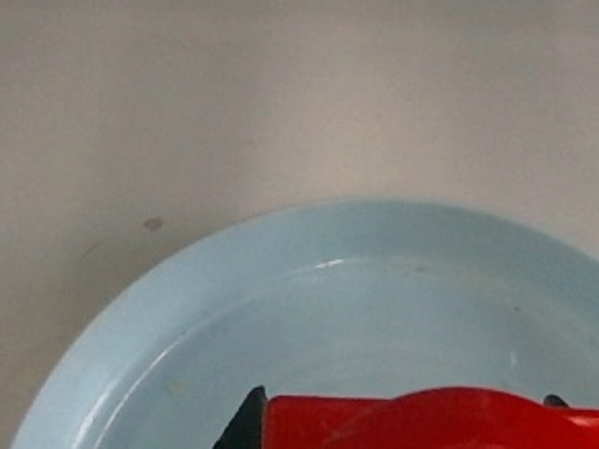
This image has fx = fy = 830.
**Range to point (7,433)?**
8.6 in

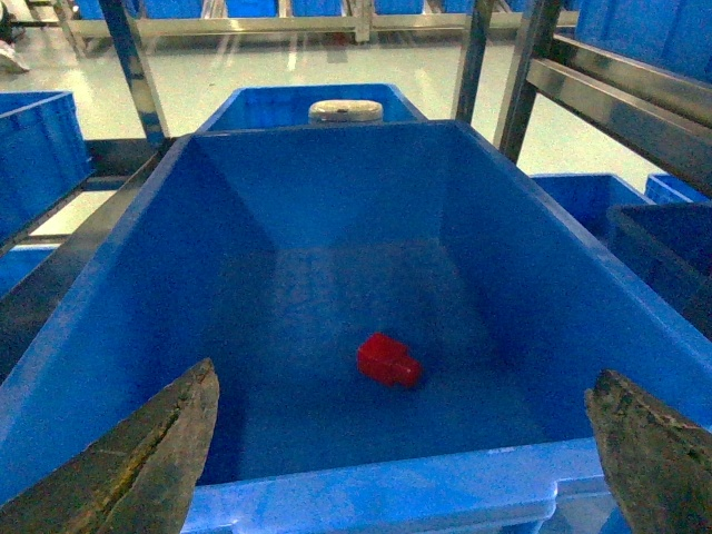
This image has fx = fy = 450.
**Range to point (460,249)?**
22.6 in

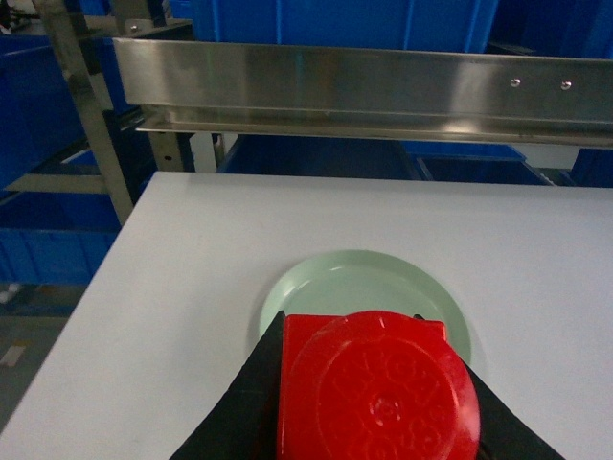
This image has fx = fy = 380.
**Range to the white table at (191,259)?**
16.2 in

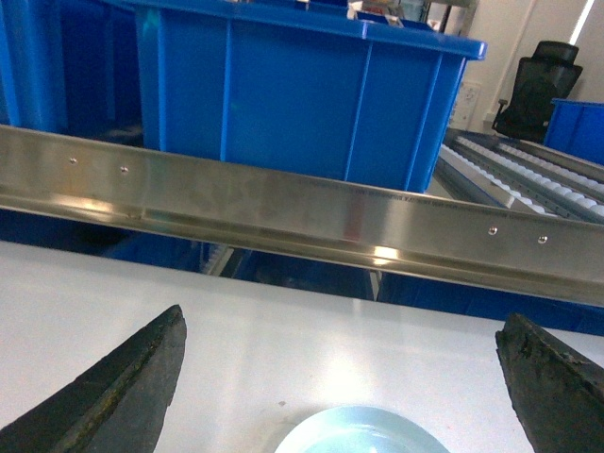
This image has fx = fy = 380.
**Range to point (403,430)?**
13.9 in

